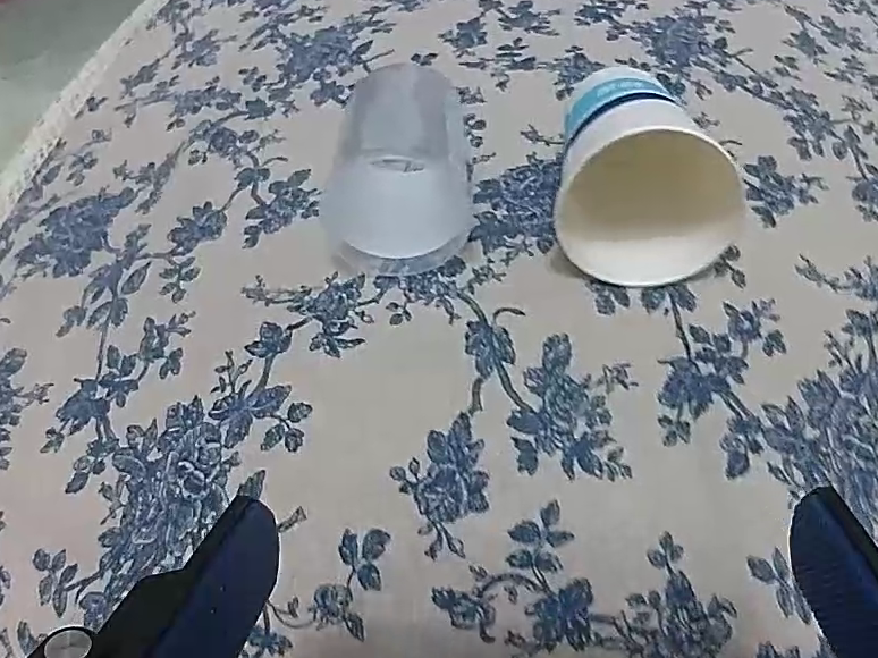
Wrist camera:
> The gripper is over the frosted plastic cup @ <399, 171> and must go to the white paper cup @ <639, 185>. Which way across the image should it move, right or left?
right
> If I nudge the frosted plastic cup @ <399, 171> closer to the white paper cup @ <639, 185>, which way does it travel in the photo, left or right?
right
